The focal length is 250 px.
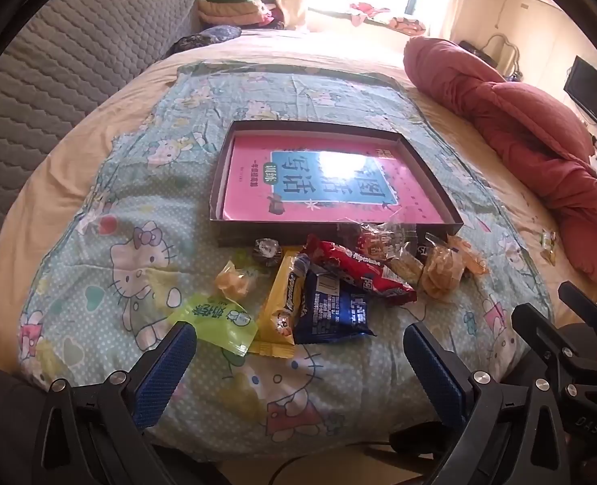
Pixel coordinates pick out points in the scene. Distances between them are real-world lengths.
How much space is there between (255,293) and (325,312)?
65 millimetres

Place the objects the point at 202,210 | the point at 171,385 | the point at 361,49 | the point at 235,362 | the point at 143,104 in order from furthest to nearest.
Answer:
the point at 361,49
the point at 143,104
the point at 202,210
the point at 235,362
the point at 171,385

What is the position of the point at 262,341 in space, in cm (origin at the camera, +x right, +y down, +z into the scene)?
(-2.8, 7.7, 18.3)

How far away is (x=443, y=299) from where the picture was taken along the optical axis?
0.227 metres

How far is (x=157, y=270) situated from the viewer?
0.216 meters

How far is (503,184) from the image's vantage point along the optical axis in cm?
45.3

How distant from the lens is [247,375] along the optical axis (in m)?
0.173

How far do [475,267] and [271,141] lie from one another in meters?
0.350

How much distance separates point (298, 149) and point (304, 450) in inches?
15.55

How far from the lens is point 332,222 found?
0.242 m

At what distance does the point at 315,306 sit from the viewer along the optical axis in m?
0.200

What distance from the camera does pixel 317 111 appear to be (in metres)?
0.476

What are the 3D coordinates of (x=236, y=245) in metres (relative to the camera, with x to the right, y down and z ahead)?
(-0.064, 0.003, 0.255)

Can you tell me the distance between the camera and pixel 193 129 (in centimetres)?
39.1

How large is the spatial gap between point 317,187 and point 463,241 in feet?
0.668

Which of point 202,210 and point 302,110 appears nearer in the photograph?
point 202,210

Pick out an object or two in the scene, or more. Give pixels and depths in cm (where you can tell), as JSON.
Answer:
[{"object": "green pouch", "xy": [216, 319], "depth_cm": 18.3}, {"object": "rolled red quilt", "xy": [529, 138]}, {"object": "red pack", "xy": [359, 271], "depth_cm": 20.8}, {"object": "yellow bar", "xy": [281, 299], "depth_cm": 19.8}, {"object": "shallow dark box", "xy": [226, 166], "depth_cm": 31.4}, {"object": "blue pack", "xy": [331, 311], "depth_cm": 19.9}]

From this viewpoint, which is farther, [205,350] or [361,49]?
[361,49]
